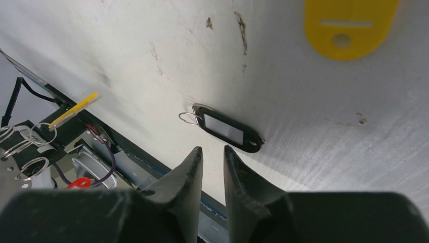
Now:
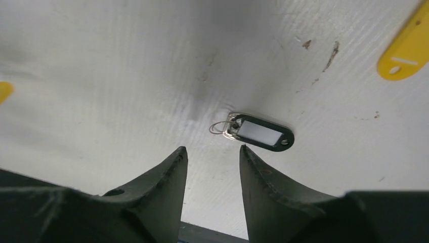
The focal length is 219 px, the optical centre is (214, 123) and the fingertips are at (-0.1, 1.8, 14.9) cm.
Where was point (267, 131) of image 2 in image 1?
[231, 128]
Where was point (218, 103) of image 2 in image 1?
[181, 94]
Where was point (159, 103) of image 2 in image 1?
[150, 94]
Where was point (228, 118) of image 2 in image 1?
[193, 110]
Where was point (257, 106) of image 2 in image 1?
[210, 98]
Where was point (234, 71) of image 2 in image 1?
[173, 62]
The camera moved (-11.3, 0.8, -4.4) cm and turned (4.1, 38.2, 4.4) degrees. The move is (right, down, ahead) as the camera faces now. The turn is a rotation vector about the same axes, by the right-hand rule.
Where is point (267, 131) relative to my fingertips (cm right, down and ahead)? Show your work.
In image 1: (231, 128)
Lens distortion: small
With the camera's turn undone = (231, 128) rotated by (-4.1, -38.2, -4.4) degrees = (69, 152)
Disparity in x = 69 − 267 = -198 px
Pixels from centre = 69 − 214 = -145 px
Depth = (focal length × move right − pixels from centre × move ahead) / disparity = (219 × (-11.3) − (-145) × (-4.4)) / (-198) = (-2474.7 − 638) / (-198) = -3112.7 / (-198) = 15.7 cm
Right of the camera = (x − centre x) × depth / focal length = (267 − 214) × 15.7 / 219 = 3.8 cm
Down from the camera = (y − centre y) × depth / focal length = (131 − 123) × 15.7 / 219 = 0.6 cm
Offset = (right, down, depth) − fingertips = (3.8, 0.6, 15.7) − (-0.1, 1.8, 14.9) = (3.9, -1.2, 0.8) cm
Between the fingers? maybe
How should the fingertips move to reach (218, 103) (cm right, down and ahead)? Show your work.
In image 1: (181, 94)
Lens distortion: small
With the camera's turn undone = (181, 94) rotated by (-4.1, -38.2, -4.4) degrees = (-21, 112)
Disparity in x = -21 − 218 = -239 px
Pixels from centre = -21 − 214 = -235 px
Depth = (focal length × move right − pixels from centre × move ahead) / disparity = (219 × (-11.3) − (-235) × (-4.4)) / (-239) = (-2474.7 − 1034) / (-239) = -3508.7 / (-239) = 14.7 cm
Right of the camera = (x − centre x) × depth / focal length = (218 − 214) × 14.7 / 219 = 0.3 cm
Down from the camera = (y − centre y) × depth / focal length = (103 − 123) × 14.7 / 219 = -1.3 cm
Offset = (right, down, depth) − fingertips = (0.3, -1.3, 14.7) − (-0.1, 1.8, 14.9) = (0.4, -3.1, -0.2) cm
Between the fingers? no
